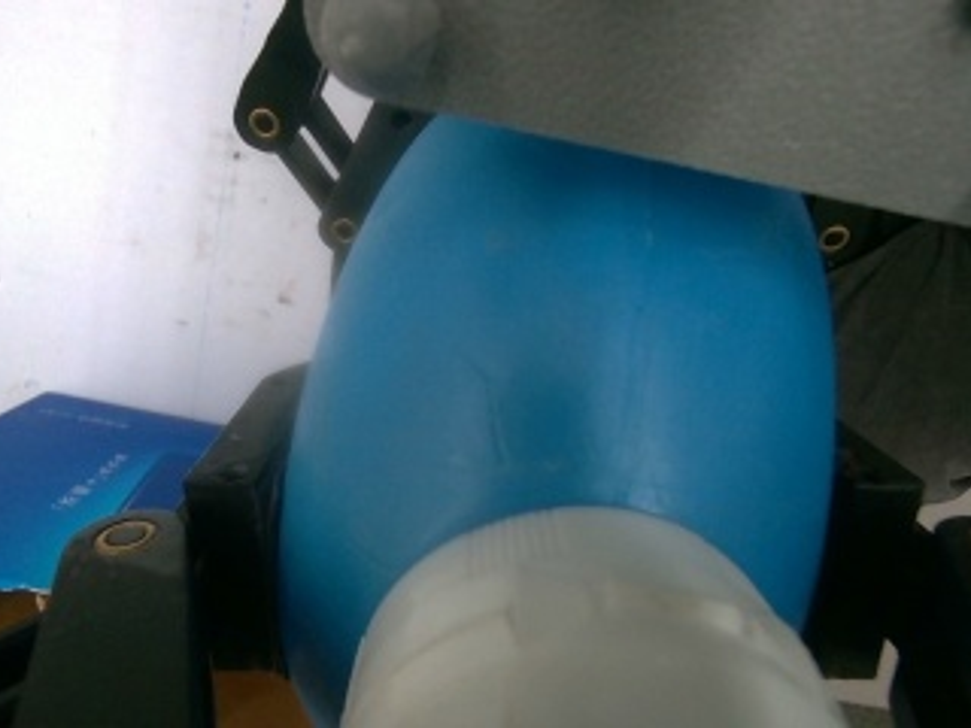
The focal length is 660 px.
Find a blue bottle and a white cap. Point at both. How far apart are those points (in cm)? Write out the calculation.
Blue bottle: at (575, 353), depth: about 6.8 cm
White cap: at (575, 617), depth: about 5.1 cm
Offset across the image: about 2.1 cm
Depth offset = 6.8 - 5.1 = 1.7 cm
Total distance = sqrt(offset across the image^2 + depth offset^2) = sqrt(2.1^2 + 1.7^2) = 2.7 cm
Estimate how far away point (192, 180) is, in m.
0.337
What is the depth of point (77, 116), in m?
0.328
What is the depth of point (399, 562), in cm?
7.0
